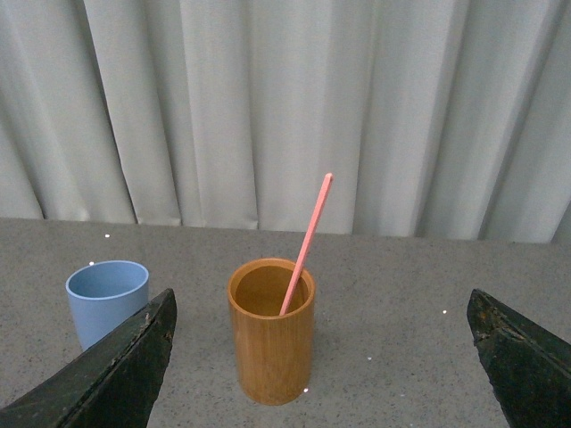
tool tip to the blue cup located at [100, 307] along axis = 16.0 cm.
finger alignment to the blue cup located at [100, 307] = 17.7 cm to the left, then 16.0 cm down.
